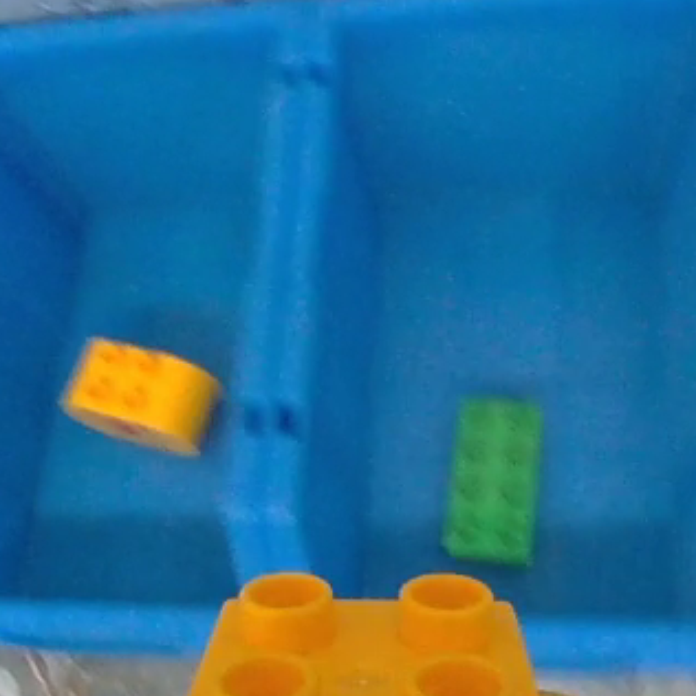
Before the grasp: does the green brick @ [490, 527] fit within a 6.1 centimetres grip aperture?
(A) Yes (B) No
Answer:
A
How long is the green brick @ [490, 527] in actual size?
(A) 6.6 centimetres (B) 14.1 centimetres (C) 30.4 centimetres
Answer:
A
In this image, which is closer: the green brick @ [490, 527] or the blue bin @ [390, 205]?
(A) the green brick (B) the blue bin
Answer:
A
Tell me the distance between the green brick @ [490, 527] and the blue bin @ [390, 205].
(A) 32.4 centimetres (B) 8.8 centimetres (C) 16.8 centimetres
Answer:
C
